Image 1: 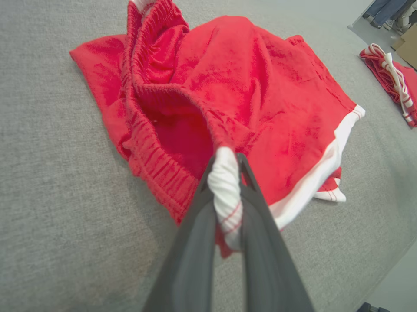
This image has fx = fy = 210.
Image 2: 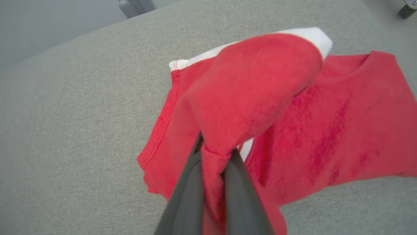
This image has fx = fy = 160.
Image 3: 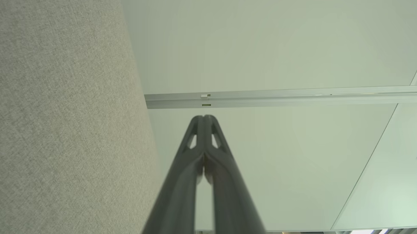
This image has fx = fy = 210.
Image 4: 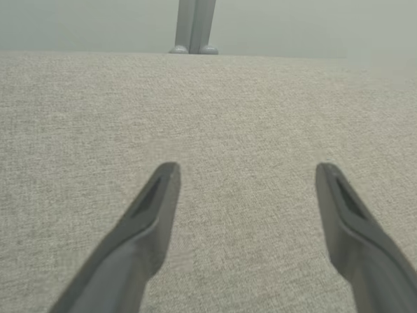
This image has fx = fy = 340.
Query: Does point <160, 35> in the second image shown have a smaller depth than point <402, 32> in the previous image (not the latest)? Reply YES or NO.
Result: YES
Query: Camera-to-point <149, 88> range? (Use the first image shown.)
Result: 12.6 cm
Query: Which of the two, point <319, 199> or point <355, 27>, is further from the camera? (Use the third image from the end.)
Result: point <355, 27>
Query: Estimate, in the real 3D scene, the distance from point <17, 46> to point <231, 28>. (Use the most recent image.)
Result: 37.9 cm
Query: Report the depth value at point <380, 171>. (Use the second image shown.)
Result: 15.9 cm
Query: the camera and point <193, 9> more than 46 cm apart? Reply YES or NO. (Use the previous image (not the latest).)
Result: YES
